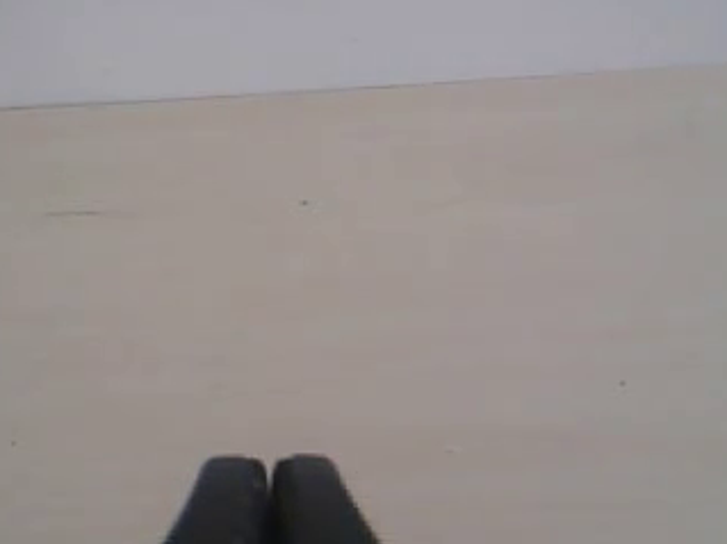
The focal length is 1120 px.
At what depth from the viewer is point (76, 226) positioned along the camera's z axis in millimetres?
546

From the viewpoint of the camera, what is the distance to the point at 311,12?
665 millimetres

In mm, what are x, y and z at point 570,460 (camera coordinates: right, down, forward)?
(73, 67, 414)

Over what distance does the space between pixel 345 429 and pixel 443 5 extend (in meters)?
0.339

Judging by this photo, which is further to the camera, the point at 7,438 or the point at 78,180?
the point at 78,180

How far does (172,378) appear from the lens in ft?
1.465

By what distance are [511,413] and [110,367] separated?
16.0cm

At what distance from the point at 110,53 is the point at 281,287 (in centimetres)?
23.8

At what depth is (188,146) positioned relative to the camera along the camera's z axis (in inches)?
24.57

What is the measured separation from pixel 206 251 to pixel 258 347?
81 millimetres

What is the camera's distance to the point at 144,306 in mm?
489

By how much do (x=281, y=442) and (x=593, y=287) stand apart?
0.561 feet

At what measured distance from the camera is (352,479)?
1.320ft

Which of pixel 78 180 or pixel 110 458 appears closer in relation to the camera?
pixel 110 458

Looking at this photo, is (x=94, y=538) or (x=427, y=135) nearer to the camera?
(x=94, y=538)

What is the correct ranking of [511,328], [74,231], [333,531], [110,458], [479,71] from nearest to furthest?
1. [333,531]
2. [110,458]
3. [511,328]
4. [74,231]
5. [479,71]

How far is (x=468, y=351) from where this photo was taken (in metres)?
0.467

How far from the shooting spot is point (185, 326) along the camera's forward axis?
47.7 centimetres

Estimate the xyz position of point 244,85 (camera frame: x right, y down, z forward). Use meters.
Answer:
(-0.073, -0.115, 0.686)

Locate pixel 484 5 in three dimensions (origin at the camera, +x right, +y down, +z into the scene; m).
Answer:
(0.072, -0.161, 0.681)

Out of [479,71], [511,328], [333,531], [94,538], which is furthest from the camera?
[479,71]

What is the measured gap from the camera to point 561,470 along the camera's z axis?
41.1 centimetres

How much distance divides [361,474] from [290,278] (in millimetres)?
129
